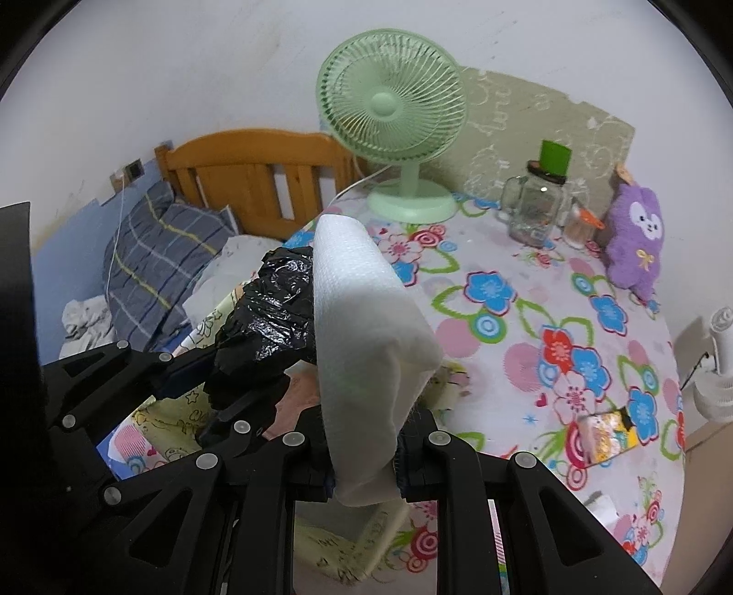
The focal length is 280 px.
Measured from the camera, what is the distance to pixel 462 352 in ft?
0.961

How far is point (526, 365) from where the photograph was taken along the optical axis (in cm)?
27.6

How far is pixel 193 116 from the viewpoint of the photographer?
26.12 inches

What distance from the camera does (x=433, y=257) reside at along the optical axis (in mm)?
401

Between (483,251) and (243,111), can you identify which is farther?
(243,111)

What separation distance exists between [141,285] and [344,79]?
81.0 centimetres

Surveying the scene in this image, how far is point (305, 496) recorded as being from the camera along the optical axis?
6.6cm

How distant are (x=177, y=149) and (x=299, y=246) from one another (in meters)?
0.870

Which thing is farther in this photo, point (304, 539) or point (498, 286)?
point (498, 286)

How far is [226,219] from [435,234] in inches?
29.22

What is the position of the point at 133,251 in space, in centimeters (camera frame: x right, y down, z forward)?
(-81.1, -21.8, 72.7)

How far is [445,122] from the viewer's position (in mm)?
300

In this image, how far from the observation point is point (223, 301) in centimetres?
22.0

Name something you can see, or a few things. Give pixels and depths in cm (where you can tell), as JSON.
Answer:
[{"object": "green fan", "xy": [394, 101], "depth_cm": 28.1}, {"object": "glass jar", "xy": [536, 206]}, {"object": "snack packet", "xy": [609, 437]}, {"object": "purple plush", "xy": [634, 238]}, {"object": "floral tablecloth", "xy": [527, 320], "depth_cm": 31.8}, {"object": "folded white padded cloth", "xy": [362, 329], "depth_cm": 5.4}]

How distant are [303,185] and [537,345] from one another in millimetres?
665

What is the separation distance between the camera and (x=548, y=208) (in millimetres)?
362

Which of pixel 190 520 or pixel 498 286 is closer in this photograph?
pixel 190 520

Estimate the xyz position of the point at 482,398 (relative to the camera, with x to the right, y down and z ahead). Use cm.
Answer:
(11.8, 8.5, 25.6)
